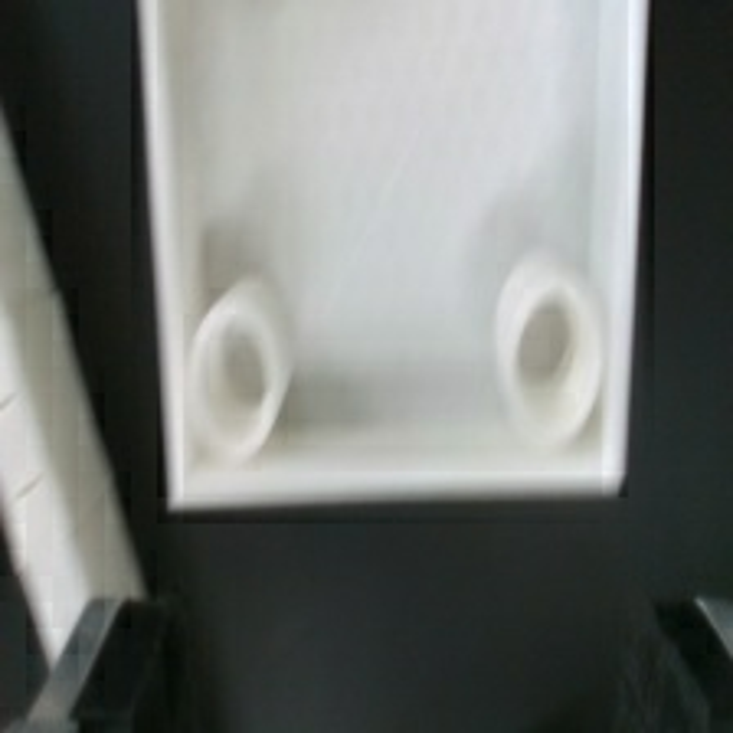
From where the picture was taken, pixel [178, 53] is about eight inches away.
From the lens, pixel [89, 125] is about eight inches away.
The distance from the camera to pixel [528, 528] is nine inches.
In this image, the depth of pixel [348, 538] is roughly nine inches.
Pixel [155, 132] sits seven inches from the camera.
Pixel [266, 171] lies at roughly eight inches from the camera.
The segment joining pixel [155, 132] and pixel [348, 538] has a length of five inches.
